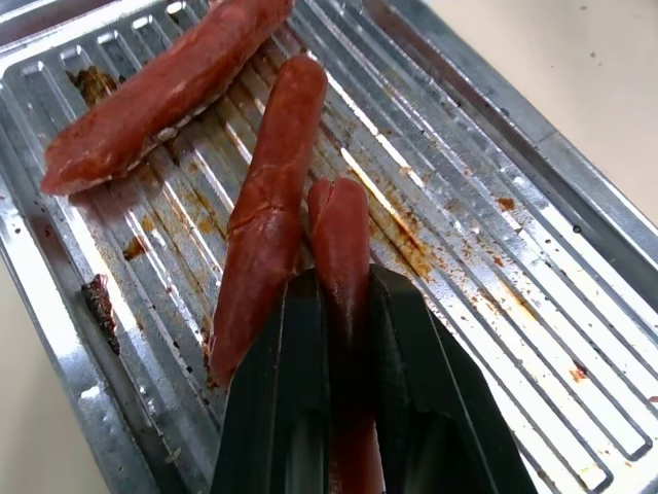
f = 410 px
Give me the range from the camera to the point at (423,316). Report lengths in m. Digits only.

0.071

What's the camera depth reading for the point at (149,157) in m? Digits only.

0.133

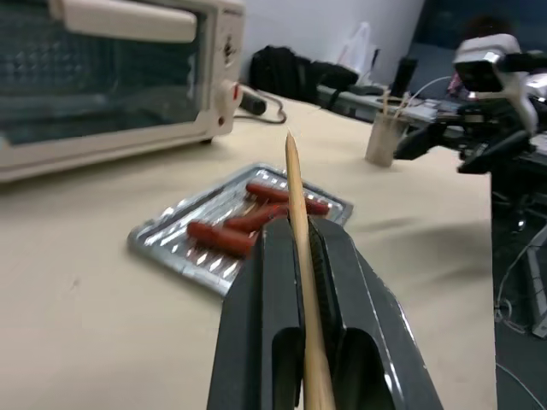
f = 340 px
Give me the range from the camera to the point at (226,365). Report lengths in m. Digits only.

0.057

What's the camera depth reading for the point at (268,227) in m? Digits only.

0.084

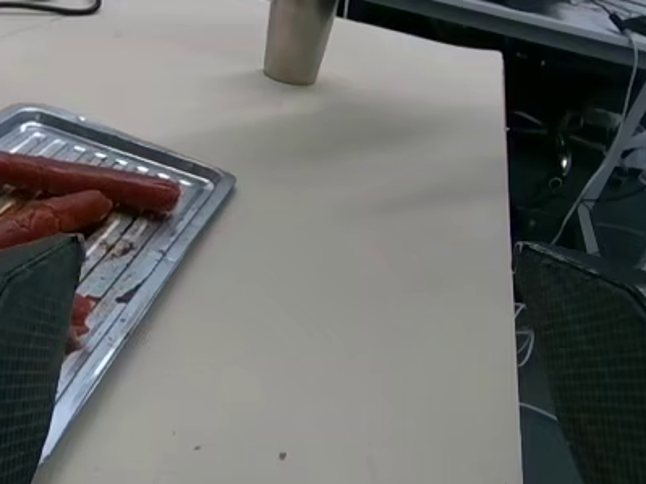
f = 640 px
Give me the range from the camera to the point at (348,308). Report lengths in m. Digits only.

0.289

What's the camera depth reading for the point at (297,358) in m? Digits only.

0.252

